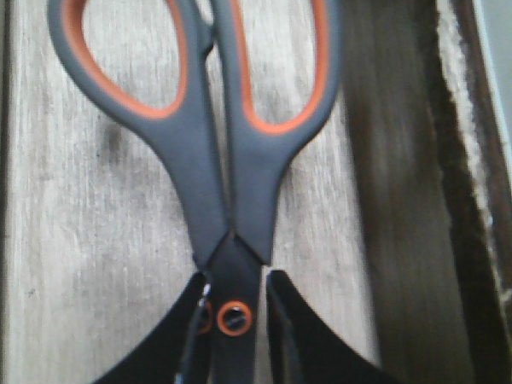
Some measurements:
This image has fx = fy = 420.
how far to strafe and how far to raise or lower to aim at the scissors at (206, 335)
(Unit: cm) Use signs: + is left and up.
1.0, -0.3
